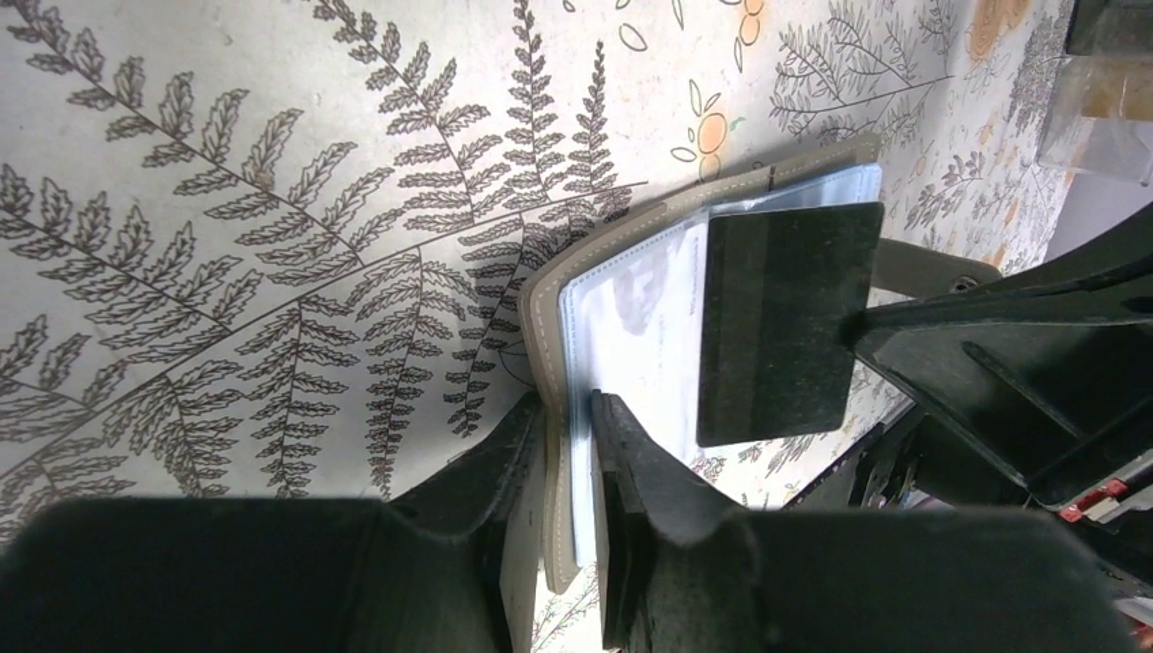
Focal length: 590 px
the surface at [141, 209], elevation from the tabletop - 0 millimeters.
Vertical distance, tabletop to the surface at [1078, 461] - 100 millimeters.
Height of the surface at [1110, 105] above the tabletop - 33 millimeters.
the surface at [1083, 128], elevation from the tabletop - 23 millimeters.
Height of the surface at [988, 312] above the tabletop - 65 millimeters.
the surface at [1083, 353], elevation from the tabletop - 89 millimeters.
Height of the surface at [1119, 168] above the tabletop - 48 millimeters.
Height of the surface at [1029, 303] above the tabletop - 73 millimeters.
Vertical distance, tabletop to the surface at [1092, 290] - 84 millimeters.
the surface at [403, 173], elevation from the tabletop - 0 millimeters.
